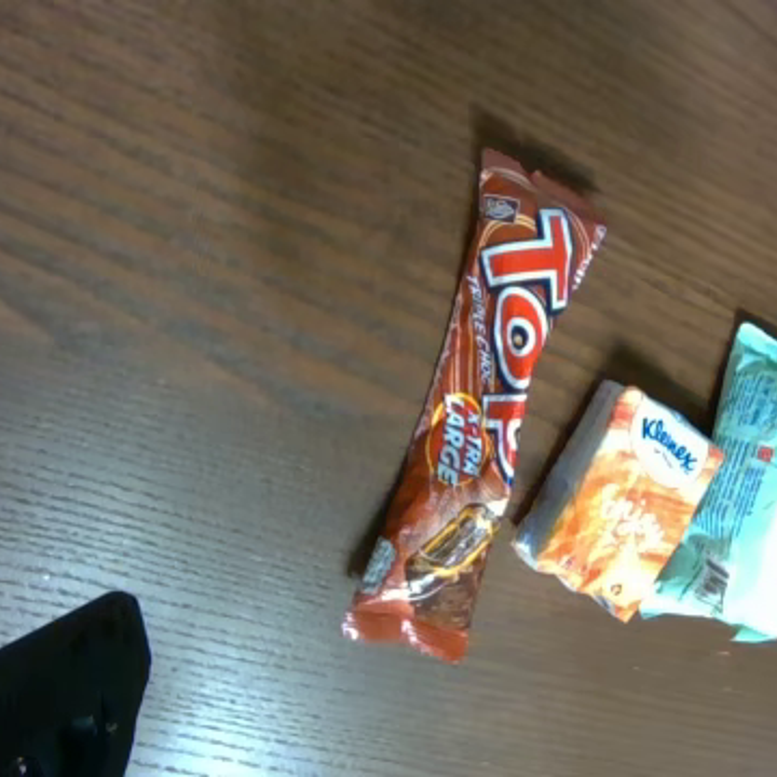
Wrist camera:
Suppose a sheet of paper hides the photo's left half. Would most of the orange Kleenex tissue pack be hidden?
1. yes
2. no
-> 2
Hit the orange Kleenex tissue pack from its right side, as seen in the image: would it move toward the picture's middle?
1. no
2. yes
-> 2
